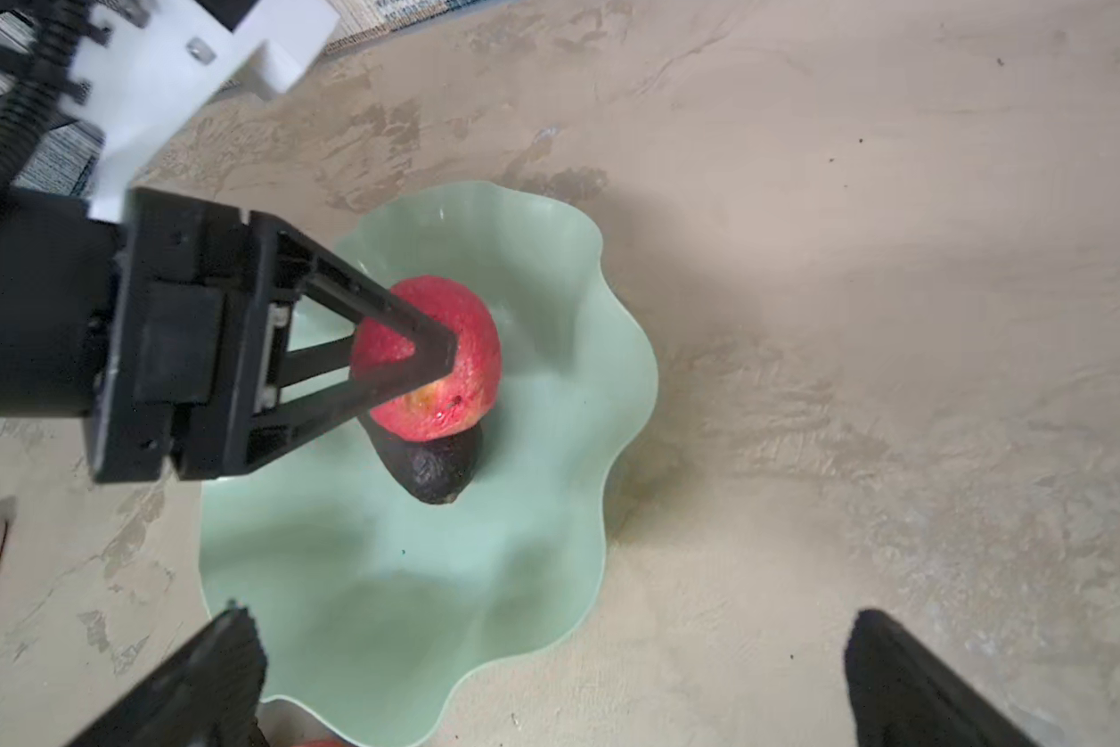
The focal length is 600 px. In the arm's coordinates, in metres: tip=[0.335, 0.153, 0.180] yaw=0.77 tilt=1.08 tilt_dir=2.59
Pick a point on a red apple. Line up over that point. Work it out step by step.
Red apple: pixel (446, 407)
Spot straight below the gripper: (736, 685)
Offset right in the picture ≈ -0.078 m
Offset up in the picture ≈ 0.084 m
Picture right, in the arm's axes = (cos(yaw), sin(yaw)) = (cos(0.77), sin(0.77)) = (0.718, 0.696)
Picture up, in the arm's axes = (-sin(yaw), cos(yaw)) = (-0.696, 0.718)
Move = offset right × picture right + offset up × picture up = -0.078 × (0.718, 0.696) + 0.084 × (-0.696, 0.718) = (-0.114, 0.006) m
Goal = tip + move = (0.335, 0.153) + (-0.114, 0.006) = (0.221, 0.159) m
Length of the move = √((-0.114)² + 0.006²) = 0.114 m
Lined up to begin with (within 0.02 m)? 0.114 ≥ 0.02, so no
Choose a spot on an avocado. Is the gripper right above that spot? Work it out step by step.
Avocado: pixel (434, 466)
Spot straight below the gripper: (736, 685)
Offset right in the picture ≈ -0.112 m
Offset up in the picture ≈ 0.080 m
Picture right, in the arm's axes = (cos(yaw), sin(yaw)) = (cos(0.77), sin(0.77)) = (0.718, 0.696)
Picture up, in the arm's axes = (-sin(yaw), cos(yaw)) = (-0.696, 0.718)
Move = offset right × picture right + offset up × picture up = -0.112 × (0.718, 0.696) + 0.080 × (-0.696, 0.718) = (-0.136, -0.021) m
Goal = tip + move = (0.335, 0.153) + (-0.136, -0.021) = (0.199, 0.132) m
Length of the move = √((-0.136)² + (-0.021)²) = 0.138 m
Lined up (within 0.02 m)? 0.138 ≥ 0.02, so no
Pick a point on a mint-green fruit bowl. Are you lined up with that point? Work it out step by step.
Mint-green fruit bowl: pixel (387, 589)
Spot straight below the gripper: (736, 685)
Offset right in the picture ≈ -0.155 m
Offset up in the picture ≈ 0.039 m
Picture right, in the arm's axes = (cos(yaw), sin(yaw)) = (cos(0.77), sin(0.77)) = (0.718, 0.696)
Picture up, in the arm's axes = (-sin(yaw), cos(yaw)) = (-0.696, 0.718)
Move = offset right × picture right + offset up × picture up = -0.155 × (0.718, 0.696) + 0.039 × (-0.696, 0.718) = (-0.138, -0.080) m
Goal = tip + move = (0.335, 0.153) + (-0.138, -0.080) = (0.197, 0.073) m
Length of the move = √((-0.138)² + (-0.080)²) = 0.160 m
Lined up (within 0.02 m)? 0.160 ≥ 0.02, so no
